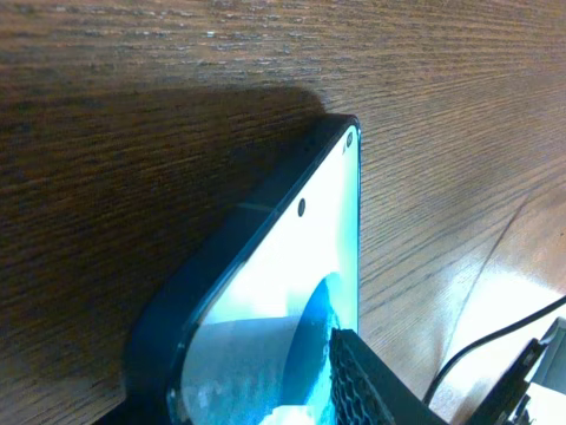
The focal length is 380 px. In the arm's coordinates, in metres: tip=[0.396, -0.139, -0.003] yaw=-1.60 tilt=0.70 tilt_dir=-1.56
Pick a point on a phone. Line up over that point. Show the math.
Phone: pixel (226, 361)
Where the gripper would land: (279, 348)
Offset right in the picture ≈ -0.018 m
Offset up in the picture ≈ 0.012 m, ignoring height (the point only appears below the landing spot because of the viewpoint)
Picture right, in the arm's axes = (cos(yaw), sin(yaw)) = (cos(-1.60), sin(-1.60)) = (-0.029, -1.000)
Picture up, in the arm's axes = (-sin(yaw), cos(yaw)) = (1.000, -0.029)
Move = offset right · picture right + offset up · picture up = -0.018 · (-0.029, -1.000) + 0.012 · (1.000, -0.029) = (0.013, 0.018) m
Goal = tip + move = (0.396, -0.139) + (0.013, 0.018) = (0.409, -0.121) m
Length of the move = √(0.013² + 0.018²) = 0.022 m
Lined up before the move (within 0.02 m)? 0.022 ≥ 0.02, so no
